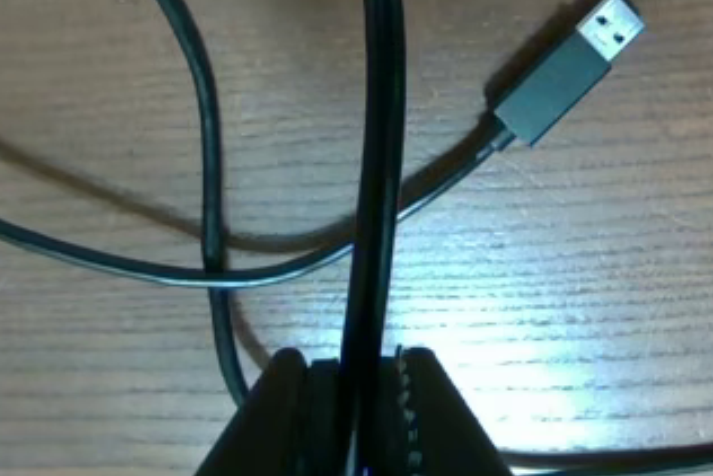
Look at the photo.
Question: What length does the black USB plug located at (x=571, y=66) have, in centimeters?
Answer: Probably 4.1cm.

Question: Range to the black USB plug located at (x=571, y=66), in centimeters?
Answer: The depth is 17.2cm.

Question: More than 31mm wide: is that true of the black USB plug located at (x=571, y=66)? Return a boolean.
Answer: False

